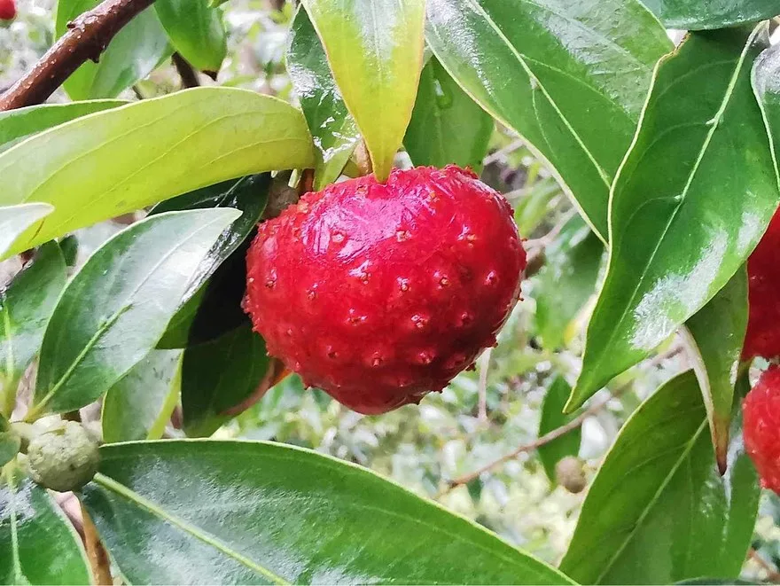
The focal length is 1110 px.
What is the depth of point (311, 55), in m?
0.132
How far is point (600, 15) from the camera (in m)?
0.120
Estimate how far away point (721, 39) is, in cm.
12.7
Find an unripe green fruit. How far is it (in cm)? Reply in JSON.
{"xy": [63, 457], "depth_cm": 12.2}
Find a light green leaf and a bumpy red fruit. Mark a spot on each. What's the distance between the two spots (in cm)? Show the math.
Light green leaf: at (282, 521), depth ~ 11.8 cm
Bumpy red fruit: at (386, 283), depth ~ 11.7 cm
Difference across the image ~ 2.8 cm
Depth difference = 11.8 - 11.7 = 0.1 cm
Distance = sqrt(difference across the image**2 + depth difference**2) = sqrt(2.8**2 + 0.1**2) = 2.8 cm
